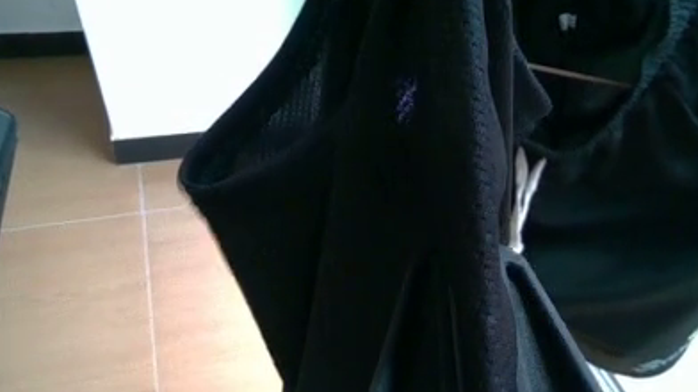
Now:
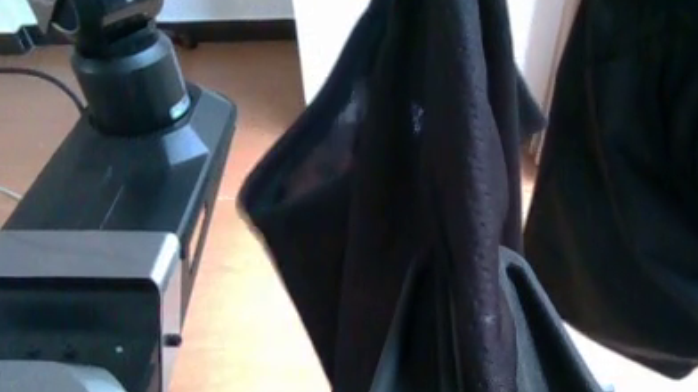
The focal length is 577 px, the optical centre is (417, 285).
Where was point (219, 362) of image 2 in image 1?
out of view
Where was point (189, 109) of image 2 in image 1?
out of view
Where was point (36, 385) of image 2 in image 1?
out of view
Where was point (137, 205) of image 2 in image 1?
out of view
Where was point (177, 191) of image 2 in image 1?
out of view
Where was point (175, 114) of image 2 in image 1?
out of view
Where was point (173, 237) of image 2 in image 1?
out of view
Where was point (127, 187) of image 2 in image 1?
out of view
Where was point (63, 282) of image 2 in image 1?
out of view
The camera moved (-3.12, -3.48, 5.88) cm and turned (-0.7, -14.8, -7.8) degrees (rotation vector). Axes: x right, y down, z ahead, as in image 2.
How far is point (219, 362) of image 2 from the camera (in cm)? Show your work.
In image 1: out of view, so can't triangulate
Estimated depth ≈ 134.6 cm
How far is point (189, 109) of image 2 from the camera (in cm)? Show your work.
In image 1: out of view, so can't triangulate
Estimated depth ≈ 53.5 cm
